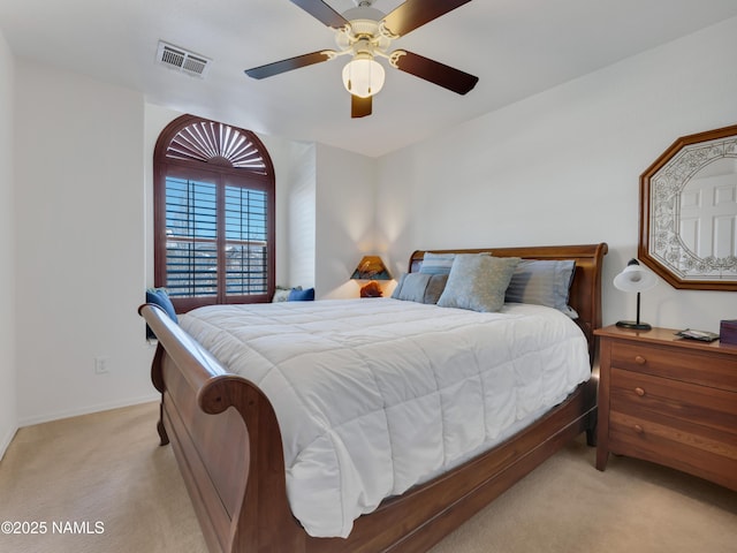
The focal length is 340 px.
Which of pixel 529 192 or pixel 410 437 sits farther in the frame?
pixel 529 192

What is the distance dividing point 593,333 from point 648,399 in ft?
1.37

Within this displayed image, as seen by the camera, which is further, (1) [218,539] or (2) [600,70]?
(2) [600,70]

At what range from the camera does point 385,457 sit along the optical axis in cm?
105

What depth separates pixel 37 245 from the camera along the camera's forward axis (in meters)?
2.41

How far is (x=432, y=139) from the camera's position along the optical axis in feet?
11.7

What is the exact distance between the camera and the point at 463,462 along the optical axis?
138 centimetres

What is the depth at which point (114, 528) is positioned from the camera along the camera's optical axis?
4.76ft

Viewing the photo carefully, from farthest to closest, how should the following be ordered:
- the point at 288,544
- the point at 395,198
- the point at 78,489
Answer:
the point at 395,198 → the point at 78,489 → the point at 288,544

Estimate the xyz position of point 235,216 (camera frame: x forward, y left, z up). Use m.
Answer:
(4.12, 1.62, 0.73)

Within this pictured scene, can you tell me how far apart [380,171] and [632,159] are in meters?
2.63

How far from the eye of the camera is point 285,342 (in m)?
1.25

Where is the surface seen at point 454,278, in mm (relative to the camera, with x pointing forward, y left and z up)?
(2480, -627, -13)

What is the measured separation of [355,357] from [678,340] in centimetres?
167

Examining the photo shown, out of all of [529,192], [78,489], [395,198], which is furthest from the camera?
[395,198]

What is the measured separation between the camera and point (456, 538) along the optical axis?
141 centimetres

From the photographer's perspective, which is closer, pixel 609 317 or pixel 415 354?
pixel 415 354

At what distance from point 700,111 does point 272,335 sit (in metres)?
2.67

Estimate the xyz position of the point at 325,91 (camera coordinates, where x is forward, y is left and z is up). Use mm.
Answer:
(2717, 346, 1479)

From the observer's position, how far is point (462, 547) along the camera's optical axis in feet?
4.47

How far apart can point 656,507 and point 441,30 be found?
8.95 feet

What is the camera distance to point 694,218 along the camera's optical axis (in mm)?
1964

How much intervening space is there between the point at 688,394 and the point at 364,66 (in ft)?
7.30
